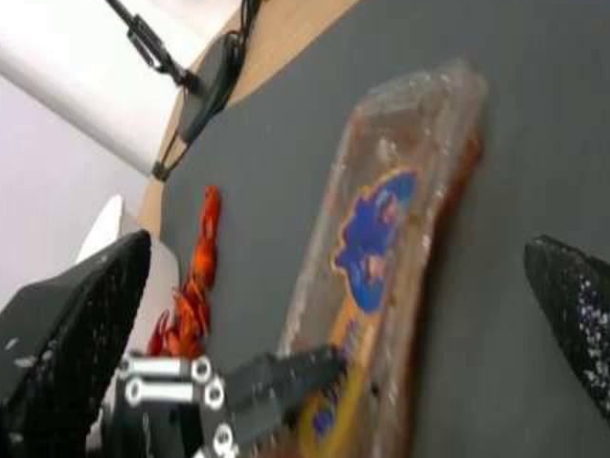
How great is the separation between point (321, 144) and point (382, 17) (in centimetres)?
9.8

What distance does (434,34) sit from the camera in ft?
1.10

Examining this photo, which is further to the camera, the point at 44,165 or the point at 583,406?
the point at 44,165

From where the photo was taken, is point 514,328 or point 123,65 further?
point 123,65

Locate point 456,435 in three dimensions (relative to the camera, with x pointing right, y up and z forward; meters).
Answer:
(0.071, -0.073, 0.219)

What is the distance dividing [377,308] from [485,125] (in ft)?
0.35

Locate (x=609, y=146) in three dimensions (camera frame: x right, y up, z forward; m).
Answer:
(0.137, 0.028, 0.209)

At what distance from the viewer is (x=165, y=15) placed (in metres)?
0.87

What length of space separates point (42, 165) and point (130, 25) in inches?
24.20

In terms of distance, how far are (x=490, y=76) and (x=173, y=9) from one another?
71.4cm

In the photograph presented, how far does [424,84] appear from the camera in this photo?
0.862 ft

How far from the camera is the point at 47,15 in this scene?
94.4cm

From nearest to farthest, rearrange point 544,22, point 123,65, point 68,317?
point 68,317, point 544,22, point 123,65

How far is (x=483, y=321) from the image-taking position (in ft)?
0.75

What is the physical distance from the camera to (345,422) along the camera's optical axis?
23.4cm

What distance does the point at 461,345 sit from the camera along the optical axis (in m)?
0.23

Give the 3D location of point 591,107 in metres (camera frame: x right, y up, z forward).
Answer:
(0.137, 0.044, 0.222)

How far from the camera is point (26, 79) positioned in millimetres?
1154

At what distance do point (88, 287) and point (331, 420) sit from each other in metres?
0.17

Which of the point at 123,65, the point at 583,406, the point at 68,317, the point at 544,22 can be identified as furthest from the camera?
the point at 123,65

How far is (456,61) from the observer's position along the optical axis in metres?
0.31

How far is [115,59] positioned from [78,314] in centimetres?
103.9

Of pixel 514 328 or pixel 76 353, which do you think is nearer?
pixel 76 353
